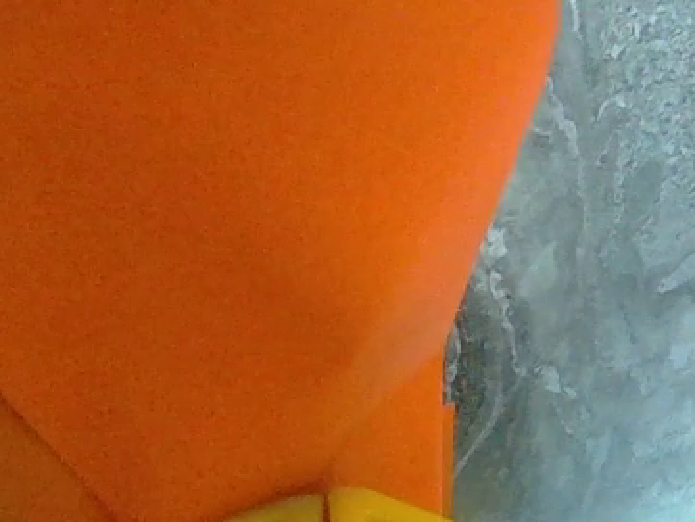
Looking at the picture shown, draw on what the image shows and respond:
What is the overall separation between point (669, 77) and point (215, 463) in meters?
0.095

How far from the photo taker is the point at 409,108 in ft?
0.253

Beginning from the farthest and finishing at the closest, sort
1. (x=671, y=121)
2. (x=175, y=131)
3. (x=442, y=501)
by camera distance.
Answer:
(x=671, y=121) > (x=442, y=501) > (x=175, y=131)

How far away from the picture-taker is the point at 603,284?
0.129 m

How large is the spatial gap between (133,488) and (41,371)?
1.6cm

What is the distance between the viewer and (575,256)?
0.120 meters

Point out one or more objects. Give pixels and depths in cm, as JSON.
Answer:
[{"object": "orange sheet", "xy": [166, 133], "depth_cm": 6.1}]

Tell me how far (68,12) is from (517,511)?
0.110 meters

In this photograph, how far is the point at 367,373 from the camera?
0.085 metres

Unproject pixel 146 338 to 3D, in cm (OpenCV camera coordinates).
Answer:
(-1.8, 0.7, 6.6)

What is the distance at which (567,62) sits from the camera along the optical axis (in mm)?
103

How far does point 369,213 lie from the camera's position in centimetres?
7.7

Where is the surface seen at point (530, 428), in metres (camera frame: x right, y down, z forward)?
(0.030, 0.027, 0.126)

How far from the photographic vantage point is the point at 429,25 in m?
0.076

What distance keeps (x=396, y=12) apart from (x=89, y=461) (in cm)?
5.1

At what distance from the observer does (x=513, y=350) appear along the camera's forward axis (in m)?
0.115

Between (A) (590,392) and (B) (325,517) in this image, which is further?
(A) (590,392)

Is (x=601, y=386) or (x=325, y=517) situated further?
(x=601, y=386)
